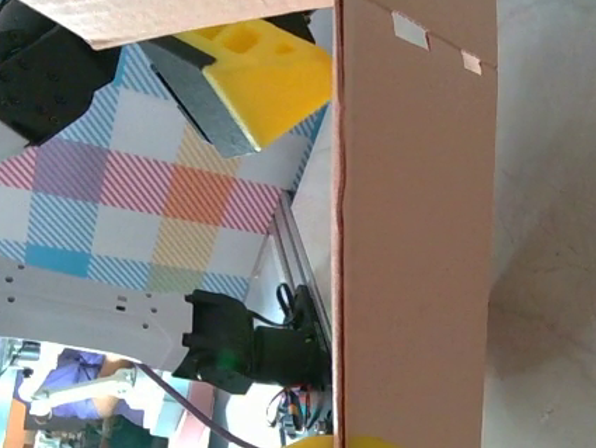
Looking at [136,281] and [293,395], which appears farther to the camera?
[136,281]

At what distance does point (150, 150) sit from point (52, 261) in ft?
0.747

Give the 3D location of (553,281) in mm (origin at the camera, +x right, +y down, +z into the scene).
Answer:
(143, 32, 298)

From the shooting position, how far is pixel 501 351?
1.066ft

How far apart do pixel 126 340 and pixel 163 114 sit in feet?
1.169

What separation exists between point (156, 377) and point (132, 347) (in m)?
0.048

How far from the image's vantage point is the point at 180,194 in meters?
0.817

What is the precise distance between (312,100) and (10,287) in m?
0.375

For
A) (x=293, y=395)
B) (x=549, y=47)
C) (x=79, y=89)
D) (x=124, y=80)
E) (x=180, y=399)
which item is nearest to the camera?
(x=79, y=89)

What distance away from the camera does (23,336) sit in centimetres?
46.3

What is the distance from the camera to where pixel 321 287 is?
2.027ft

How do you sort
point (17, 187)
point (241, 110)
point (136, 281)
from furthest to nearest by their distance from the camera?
point (136, 281), point (17, 187), point (241, 110)

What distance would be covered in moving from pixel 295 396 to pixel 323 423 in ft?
0.271

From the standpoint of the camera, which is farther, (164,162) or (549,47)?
(164,162)

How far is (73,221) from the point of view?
0.805 m

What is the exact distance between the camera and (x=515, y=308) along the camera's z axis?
32.1 centimetres

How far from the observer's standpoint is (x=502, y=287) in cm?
33.6

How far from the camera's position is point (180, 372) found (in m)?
0.520

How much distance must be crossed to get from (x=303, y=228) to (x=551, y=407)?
0.464 metres

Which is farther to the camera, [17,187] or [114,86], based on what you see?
[17,187]

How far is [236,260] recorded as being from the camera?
0.898 metres

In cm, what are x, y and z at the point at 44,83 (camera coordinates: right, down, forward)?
(-13.3, -7.3, 30.1)

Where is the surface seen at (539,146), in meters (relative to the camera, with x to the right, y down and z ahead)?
(0.148, -0.047, 0.331)
